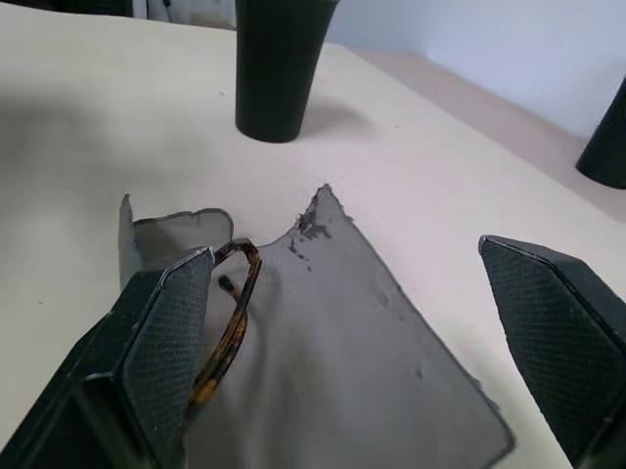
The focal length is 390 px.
Need depth of the spot at (x=127, y=330) from the camera. (Unit: metres) Round it. Leave out the unit.
0.06
What distance separates the spot at (x=175, y=432) from the spot at (x=295, y=102) (metres)? Round it. Leave out the unit.
0.30
Can you estimate how far the spot at (x=311, y=145) is from the spot at (x=118, y=264) (metres)? Round it. Leave out the unit.
0.21
What's the spatial distance between the spot at (x=286, y=263) and the spot at (x=127, y=330) (metres)? Round it. Leave out the unit.
0.14
Estimate the camera's range to the spot at (x=286, y=263). (Unit: metres) Round it. Leave out the unit.
0.20
What's the camera depth reading for the spot at (x=295, y=102) (metres)? Round it. Leave out the unit.
0.33
I need to know which of the spot at (x=118, y=264) and the spot at (x=606, y=332) is farther from the camera.
spot at (x=118, y=264)
